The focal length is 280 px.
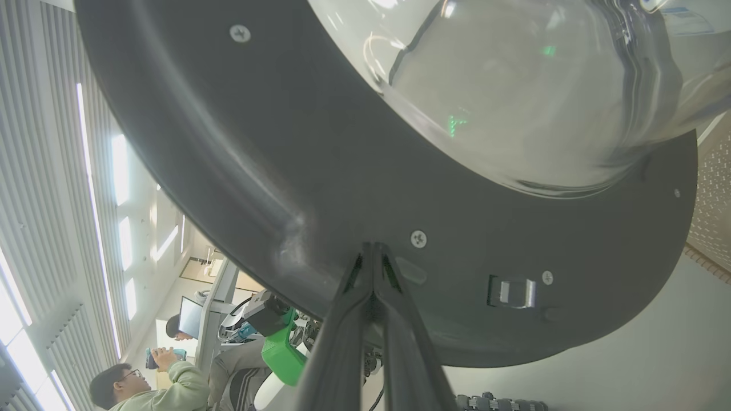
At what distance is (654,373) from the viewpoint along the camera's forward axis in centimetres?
40.6
